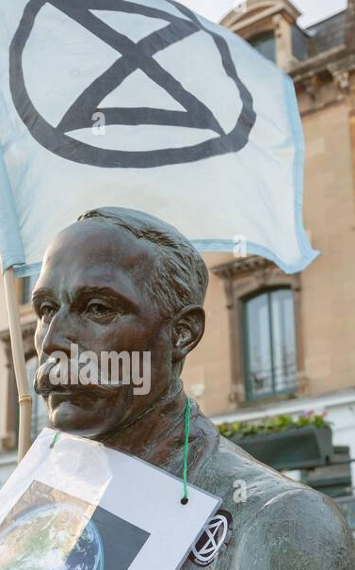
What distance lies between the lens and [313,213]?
54.4 ft

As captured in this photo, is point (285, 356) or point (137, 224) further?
point (285, 356)

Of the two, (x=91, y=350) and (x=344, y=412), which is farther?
(x=344, y=412)

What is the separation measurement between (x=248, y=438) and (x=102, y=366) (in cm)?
983

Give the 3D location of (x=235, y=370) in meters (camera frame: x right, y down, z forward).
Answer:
(1.16, 1.72, 16.63)

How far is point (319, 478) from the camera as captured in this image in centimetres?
1174

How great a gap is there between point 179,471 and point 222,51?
3.10 metres

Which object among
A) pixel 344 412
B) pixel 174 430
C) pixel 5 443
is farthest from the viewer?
pixel 5 443

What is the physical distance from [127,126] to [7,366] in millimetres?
17683

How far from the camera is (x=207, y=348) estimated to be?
17025mm

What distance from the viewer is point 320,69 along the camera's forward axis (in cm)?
1721

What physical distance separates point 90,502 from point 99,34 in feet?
8.68

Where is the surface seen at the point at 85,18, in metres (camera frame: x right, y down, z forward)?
(-0.39, -1.07, 3.57)

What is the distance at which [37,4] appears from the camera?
135 inches

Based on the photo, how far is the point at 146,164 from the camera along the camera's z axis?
10.6ft

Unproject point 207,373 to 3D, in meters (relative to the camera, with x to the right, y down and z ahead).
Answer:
(0.61, 1.80, 16.88)

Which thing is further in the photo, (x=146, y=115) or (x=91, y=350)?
(x=146, y=115)

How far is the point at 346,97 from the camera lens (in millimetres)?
17056

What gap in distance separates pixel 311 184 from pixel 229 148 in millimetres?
13470

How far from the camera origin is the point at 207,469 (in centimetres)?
125

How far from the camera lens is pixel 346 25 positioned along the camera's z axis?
60.8 feet

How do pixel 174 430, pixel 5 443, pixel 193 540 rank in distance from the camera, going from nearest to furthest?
pixel 193 540, pixel 174 430, pixel 5 443

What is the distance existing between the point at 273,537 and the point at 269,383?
15.6m
